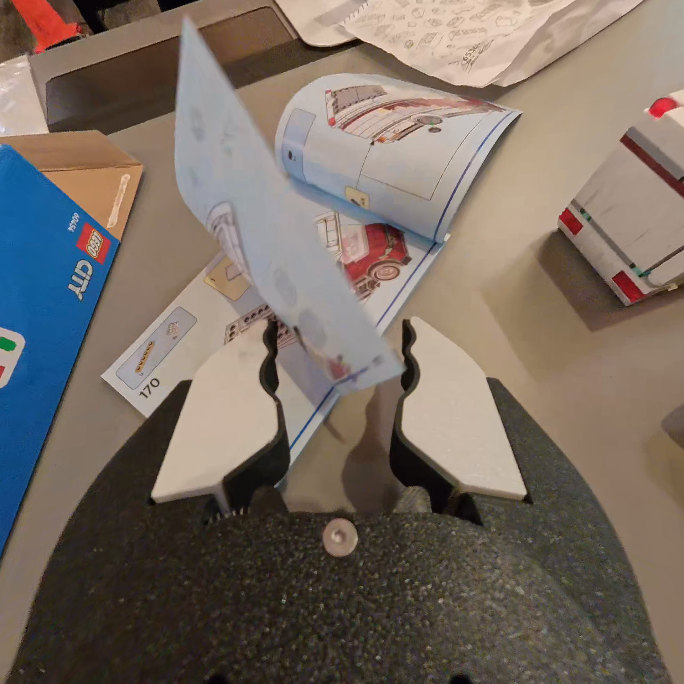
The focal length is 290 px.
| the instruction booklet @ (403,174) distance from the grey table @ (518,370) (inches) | 5.0 |
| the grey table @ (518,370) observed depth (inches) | 6.2 |
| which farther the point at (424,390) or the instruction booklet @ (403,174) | instruction booklet @ (403,174) |
